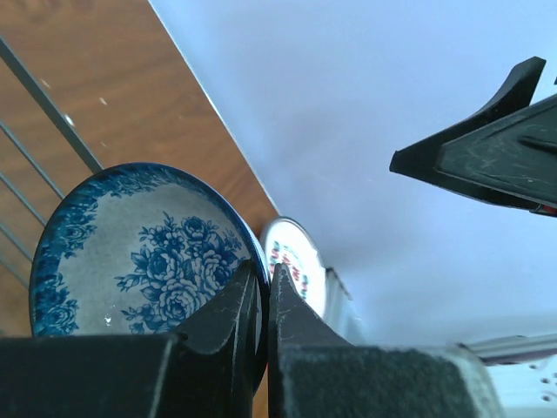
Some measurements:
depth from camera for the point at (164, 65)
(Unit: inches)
Depth: 19.6 in.

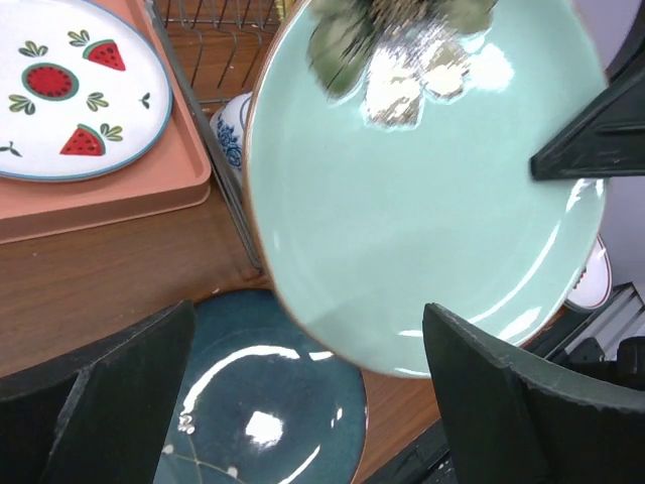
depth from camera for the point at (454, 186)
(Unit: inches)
Depth: 7.7 in.

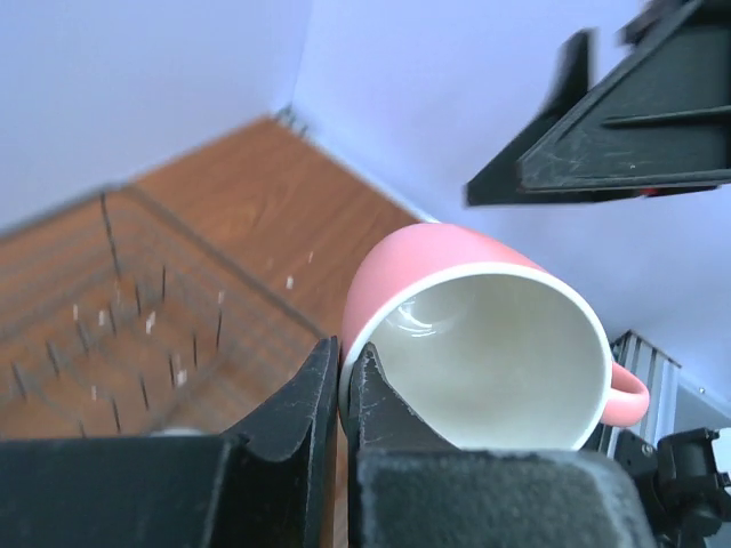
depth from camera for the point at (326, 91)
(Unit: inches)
Depth: 31.7 in.

